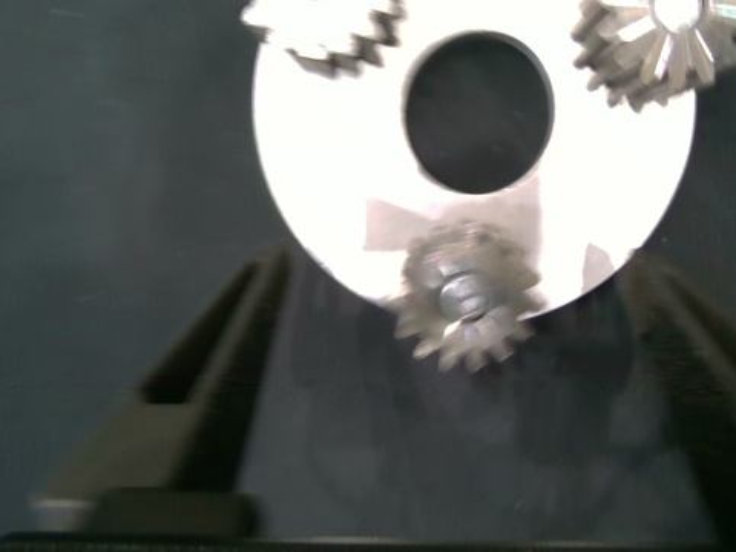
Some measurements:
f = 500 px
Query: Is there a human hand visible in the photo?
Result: No, there is no hand in view.
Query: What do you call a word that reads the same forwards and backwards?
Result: A palindrome
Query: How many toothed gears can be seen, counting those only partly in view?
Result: There are three toothed gears in view.
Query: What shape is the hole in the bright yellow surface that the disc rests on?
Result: The surface is dark, not yellow, and the hole is in the disc.
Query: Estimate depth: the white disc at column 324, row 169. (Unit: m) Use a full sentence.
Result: The white disc at column 324, row 169 is at a depth of 0.161 m.
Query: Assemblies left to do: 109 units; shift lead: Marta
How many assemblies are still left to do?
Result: 109 units
